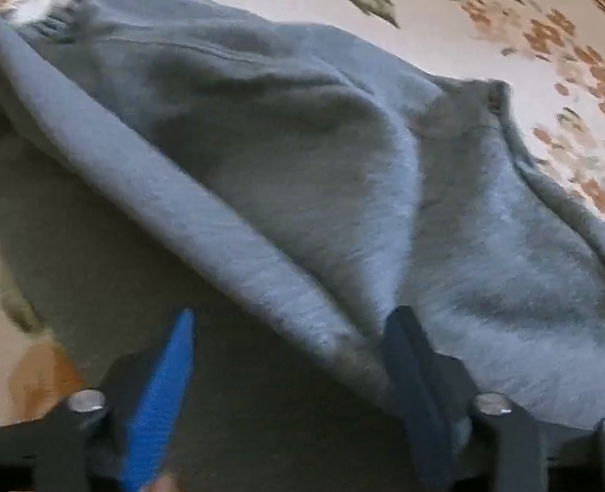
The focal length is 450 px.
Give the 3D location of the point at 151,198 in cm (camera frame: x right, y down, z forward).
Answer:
(-5.1, -1.6, 14.7)

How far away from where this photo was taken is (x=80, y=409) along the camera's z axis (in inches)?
2.90

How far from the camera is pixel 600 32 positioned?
30.1cm

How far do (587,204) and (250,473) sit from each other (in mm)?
226

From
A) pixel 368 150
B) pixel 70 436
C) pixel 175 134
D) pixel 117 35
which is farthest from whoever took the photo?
pixel 117 35

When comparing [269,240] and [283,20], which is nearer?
[269,240]

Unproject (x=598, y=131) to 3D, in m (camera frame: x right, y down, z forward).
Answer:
(0.202, -0.072, 0.251)

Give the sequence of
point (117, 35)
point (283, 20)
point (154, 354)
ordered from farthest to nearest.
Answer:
point (283, 20), point (117, 35), point (154, 354)

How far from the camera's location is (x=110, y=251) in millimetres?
192

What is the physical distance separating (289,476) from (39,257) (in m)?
0.154

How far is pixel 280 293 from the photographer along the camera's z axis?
14.4 centimetres

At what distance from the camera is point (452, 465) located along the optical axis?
0.069 m

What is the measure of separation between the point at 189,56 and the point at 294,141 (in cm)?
7.7

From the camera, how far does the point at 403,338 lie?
10.6 centimetres

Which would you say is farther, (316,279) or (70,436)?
(316,279)

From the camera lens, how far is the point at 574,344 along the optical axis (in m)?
0.133

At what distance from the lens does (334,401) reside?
6.43 inches

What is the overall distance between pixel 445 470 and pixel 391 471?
93mm

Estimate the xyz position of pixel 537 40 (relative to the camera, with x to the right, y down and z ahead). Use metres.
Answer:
(0.189, -0.157, 0.296)

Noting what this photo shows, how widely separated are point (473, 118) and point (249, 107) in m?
0.102

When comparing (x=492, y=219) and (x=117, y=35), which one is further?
(x=117, y=35)

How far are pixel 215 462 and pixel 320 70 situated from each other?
16.8 cm

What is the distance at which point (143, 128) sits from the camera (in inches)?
7.86
